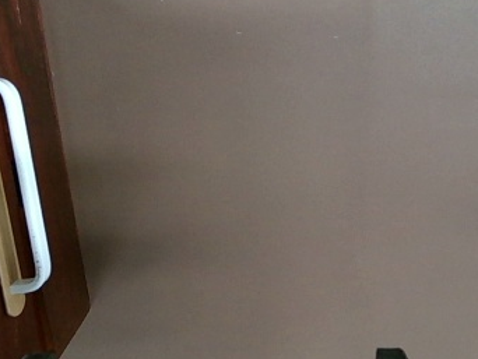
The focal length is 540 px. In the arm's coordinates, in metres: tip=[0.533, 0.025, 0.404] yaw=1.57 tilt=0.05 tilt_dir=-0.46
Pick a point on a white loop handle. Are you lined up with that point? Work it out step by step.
White loop handle: at (2, 85)
Going straight down, the gripper lands at: (247, 128)
Error right in the picture: about -0.175 m
Error up in the picture: about 0.058 m
Picture right, in the arm's axes = (cos(yaw), sin(yaw)) = (cos(1.57), sin(1.57)) = (0.001, 1.000)
Picture up, in the arm's axes = (-sin(yaw), cos(yaw)) = (-1.000, 0.001)
Move = error right * picture right + error up * picture up = -0.175 * (0.001, 1.000) + 0.058 * (-1.000, 0.001) = (-0.058, -0.175) m
New position = tip + move = (0.533, 0.025) + (-0.058, -0.175) = (0.475, -0.150) m
Length of the move = sqrt((-0.058)^2 + (-0.175)^2) = 0.184 m
Lined up (within 0.02 m)? 0.184 >= 0.02, so no
